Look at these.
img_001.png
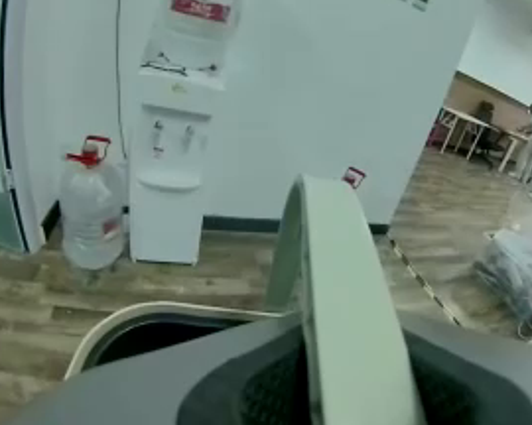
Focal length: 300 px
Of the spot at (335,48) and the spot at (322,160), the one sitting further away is the spot at (322,160).
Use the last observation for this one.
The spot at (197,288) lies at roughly 1.3 meters from the camera.
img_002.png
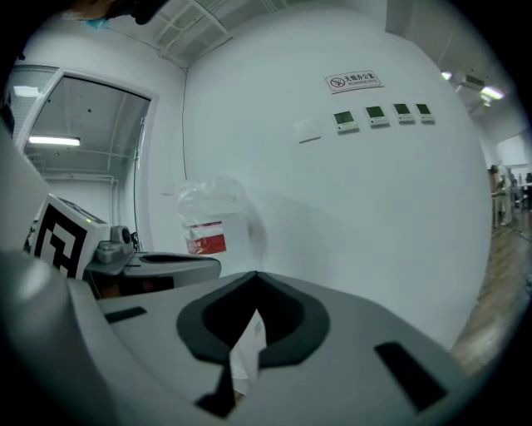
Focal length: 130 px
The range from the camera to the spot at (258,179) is 0.5 meters.
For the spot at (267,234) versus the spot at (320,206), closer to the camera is the spot at (320,206).
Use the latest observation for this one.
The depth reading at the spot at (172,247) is 0.7 meters.
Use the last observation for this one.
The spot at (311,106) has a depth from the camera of 0.4 meters.
